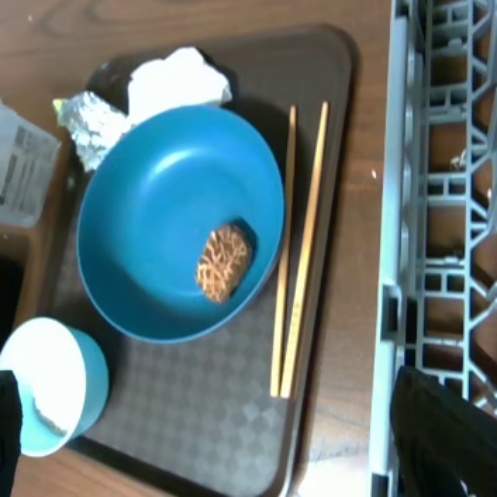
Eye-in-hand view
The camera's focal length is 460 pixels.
### Which one's further back, the bowl at pixel (x=183, y=180) or the brown food scrap at pixel (x=224, y=259)?
[a] the brown food scrap
[b] the bowl
b

### check: width of the bowl at pixel (x=183, y=180) < 9.7 cm?
[a] No
[b] Yes
a

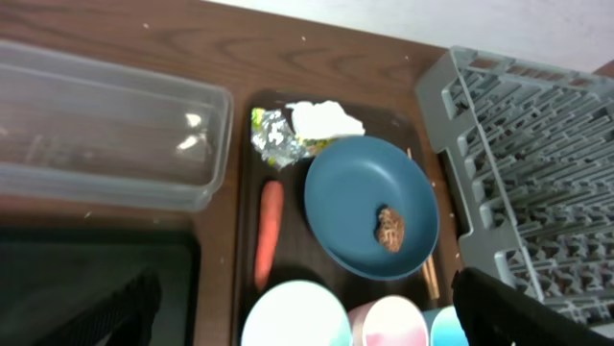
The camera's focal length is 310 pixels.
### Which one's further back, the small pink cup at pixel (x=387, y=321) or the bowl at pixel (x=366, y=178)?
[a] the small pink cup
[b] the bowl
b

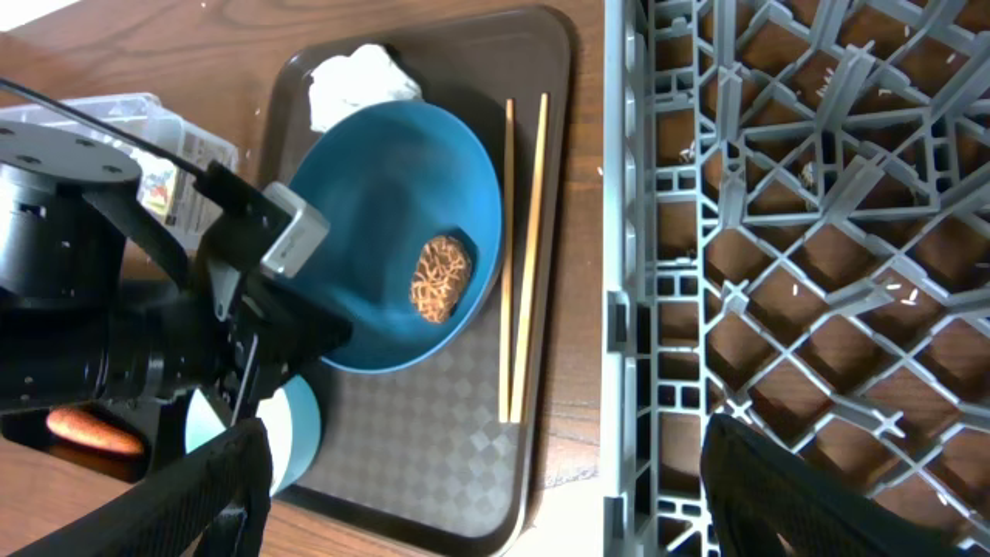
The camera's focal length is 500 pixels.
### Which one's further back, the carrot at pixel (x=78, y=426) or the bowl at pixel (x=396, y=178)?
[a] the carrot
[b] the bowl
a

